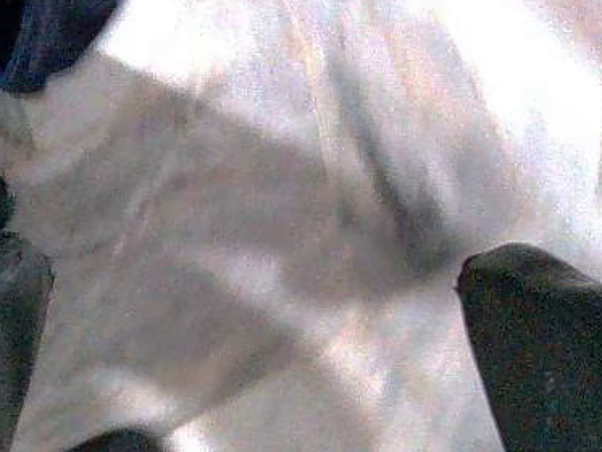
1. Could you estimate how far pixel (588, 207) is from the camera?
29.5 inches.
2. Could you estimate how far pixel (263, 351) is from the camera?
25.7 inches.
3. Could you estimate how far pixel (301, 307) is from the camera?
26.3 inches.
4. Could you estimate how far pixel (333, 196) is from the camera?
27.6 inches.
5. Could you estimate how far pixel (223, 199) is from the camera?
26.7 inches.
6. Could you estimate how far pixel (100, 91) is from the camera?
26.8 inches.
